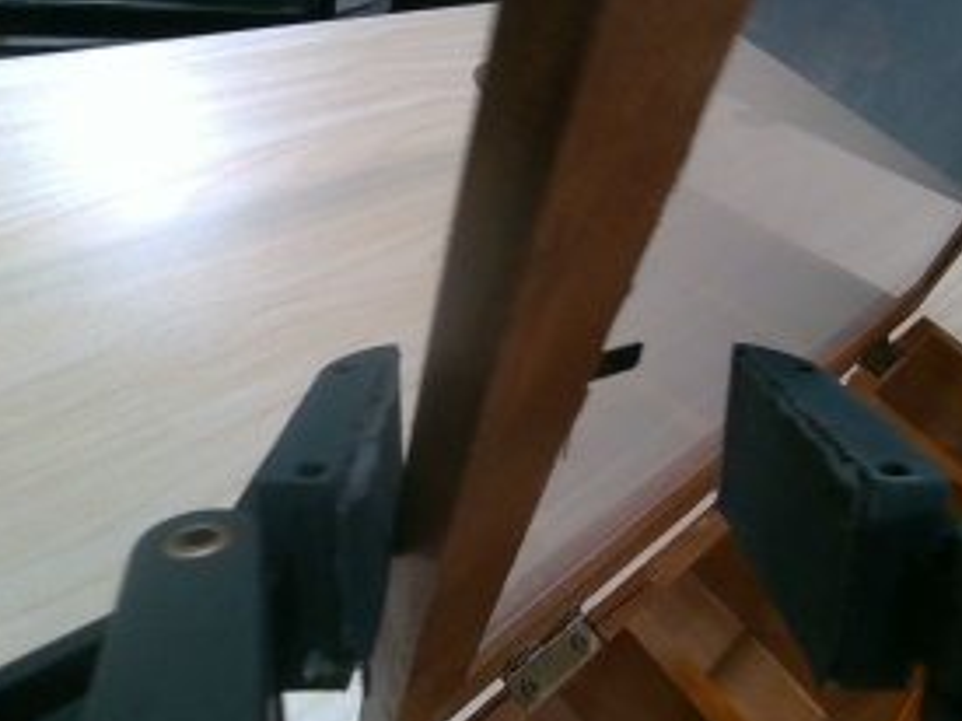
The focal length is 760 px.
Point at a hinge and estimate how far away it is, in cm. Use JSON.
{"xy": [543, 666], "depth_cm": 16.2}
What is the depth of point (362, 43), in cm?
41.4
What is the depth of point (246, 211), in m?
0.303
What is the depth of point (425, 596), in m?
0.082
